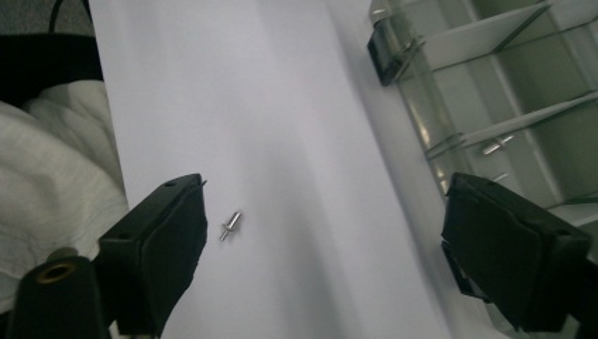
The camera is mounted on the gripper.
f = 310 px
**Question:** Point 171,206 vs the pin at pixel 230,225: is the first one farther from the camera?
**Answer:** No

